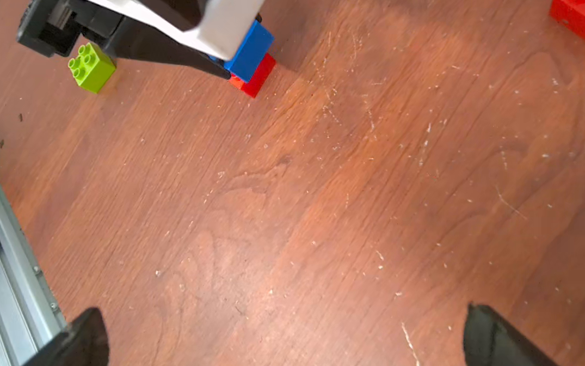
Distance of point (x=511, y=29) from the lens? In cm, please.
Around 19.4 cm.

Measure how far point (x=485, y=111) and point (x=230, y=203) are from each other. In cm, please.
My estimate is 16.8 cm.

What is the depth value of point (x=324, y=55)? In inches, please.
The depth is 9.5 in.

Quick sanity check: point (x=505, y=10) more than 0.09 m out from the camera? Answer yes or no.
Yes

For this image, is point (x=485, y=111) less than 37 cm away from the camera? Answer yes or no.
Yes

